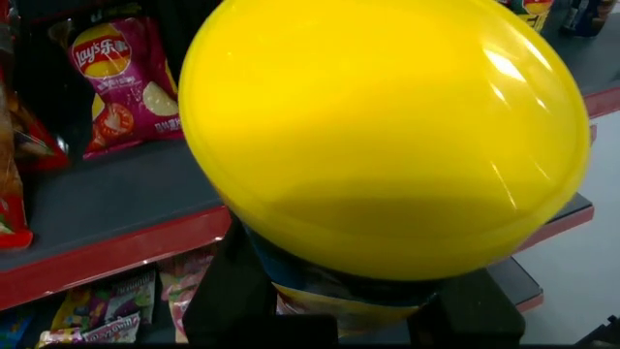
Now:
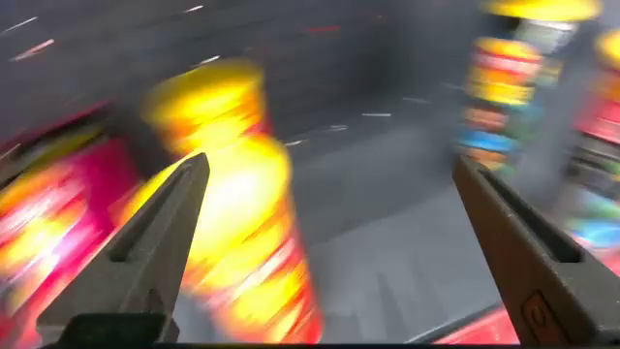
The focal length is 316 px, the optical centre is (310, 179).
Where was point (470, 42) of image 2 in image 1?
out of view
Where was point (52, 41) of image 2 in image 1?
out of view
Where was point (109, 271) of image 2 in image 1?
on the gripper
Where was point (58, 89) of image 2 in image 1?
out of view
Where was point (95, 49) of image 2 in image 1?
out of view
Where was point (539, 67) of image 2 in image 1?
out of view
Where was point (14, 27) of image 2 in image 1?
out of view
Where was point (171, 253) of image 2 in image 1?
on the gripper
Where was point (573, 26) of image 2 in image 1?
out of view
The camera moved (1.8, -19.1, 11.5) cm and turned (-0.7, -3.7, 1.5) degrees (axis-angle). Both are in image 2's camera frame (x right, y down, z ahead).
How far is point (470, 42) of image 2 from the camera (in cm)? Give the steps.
In image 1: out of view, so can't triangulate
Depth by eye ≈ 45.2 cm
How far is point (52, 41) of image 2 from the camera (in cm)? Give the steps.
In image 1: out of view, so can't triangulate
Depth by eye ≈ 31.7 cm
